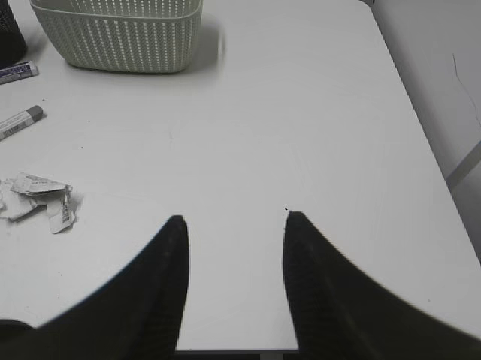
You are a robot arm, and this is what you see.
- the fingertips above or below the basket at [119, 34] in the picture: below
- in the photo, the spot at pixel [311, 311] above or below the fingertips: below
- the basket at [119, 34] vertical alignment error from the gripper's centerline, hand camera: 33mm up
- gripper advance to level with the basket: 379mm
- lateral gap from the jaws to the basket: 136mm left
